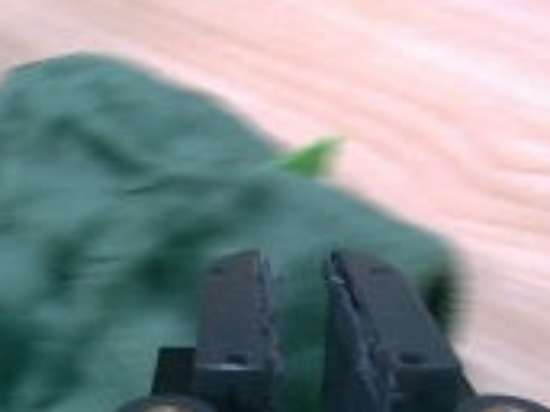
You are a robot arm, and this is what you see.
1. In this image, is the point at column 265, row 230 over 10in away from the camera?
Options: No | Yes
No
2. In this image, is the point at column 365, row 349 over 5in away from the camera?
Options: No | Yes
No
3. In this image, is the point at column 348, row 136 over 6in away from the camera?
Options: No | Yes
Yes
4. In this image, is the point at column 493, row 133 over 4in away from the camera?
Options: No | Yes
Yes
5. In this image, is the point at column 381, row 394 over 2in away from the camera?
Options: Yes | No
Yes
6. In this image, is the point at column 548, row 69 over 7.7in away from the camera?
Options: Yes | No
Yes
